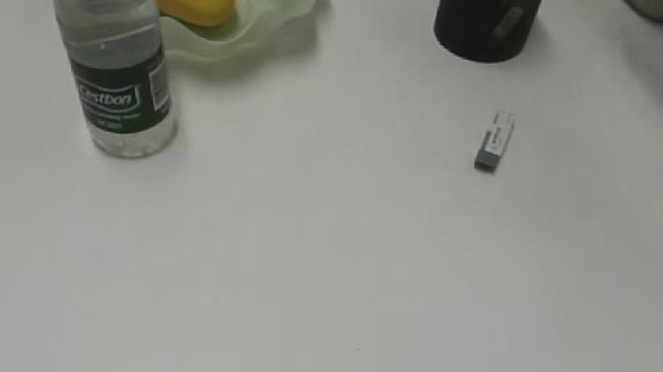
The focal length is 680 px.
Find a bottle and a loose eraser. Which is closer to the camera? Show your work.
Bottle: at (116, 68), depth: about 41.9 cm
Loose eraser: at (496, 140), depth: about 51.7 cm
Compare the depths: 41.9 < 51.7
Closer to the camera: bottle
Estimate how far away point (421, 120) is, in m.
0.541
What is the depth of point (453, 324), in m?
0.426
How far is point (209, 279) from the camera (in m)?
0.430
